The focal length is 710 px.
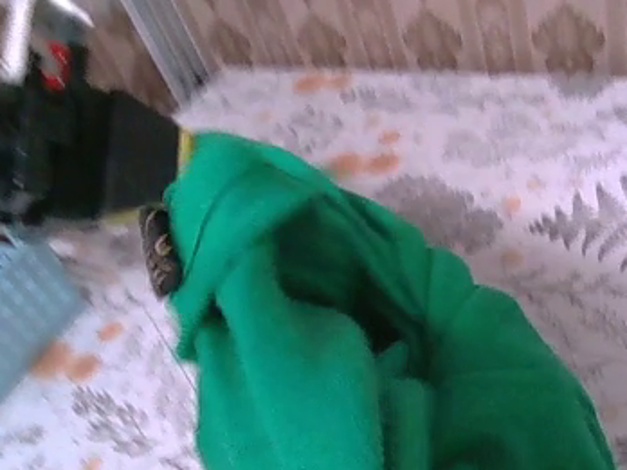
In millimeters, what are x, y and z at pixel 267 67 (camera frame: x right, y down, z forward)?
(-54, -201, 889)

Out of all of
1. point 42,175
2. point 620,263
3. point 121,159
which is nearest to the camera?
point 42,175

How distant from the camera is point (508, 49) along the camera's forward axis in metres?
0.69

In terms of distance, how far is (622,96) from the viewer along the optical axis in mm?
595

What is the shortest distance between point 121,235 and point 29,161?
431 millimetres

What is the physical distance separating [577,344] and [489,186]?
0.594ft

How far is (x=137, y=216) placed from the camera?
33.3 centimetres

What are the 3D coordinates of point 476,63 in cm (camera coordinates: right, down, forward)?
(16.5, -17.1, 71.9)

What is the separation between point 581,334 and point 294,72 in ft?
1.68

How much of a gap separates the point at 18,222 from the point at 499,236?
334mm

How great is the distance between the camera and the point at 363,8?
0.75 meters

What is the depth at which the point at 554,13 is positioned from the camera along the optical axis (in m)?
0.64

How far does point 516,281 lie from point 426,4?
1.121ft

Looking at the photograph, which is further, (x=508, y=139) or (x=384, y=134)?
(x=384, y=134)

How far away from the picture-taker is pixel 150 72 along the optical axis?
3.047 ft

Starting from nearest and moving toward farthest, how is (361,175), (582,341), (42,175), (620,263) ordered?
(42,175) < (582,341) < (620,263) < (361,175)

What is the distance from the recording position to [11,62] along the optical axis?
1.051 feet

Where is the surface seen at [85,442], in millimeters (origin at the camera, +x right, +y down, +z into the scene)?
(-167, 152, 516)

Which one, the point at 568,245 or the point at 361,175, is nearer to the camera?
the point at 568,245

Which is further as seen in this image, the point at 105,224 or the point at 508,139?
the point at 508,139

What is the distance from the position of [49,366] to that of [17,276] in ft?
0.26

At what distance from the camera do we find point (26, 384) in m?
0.59

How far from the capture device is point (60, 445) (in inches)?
20.56
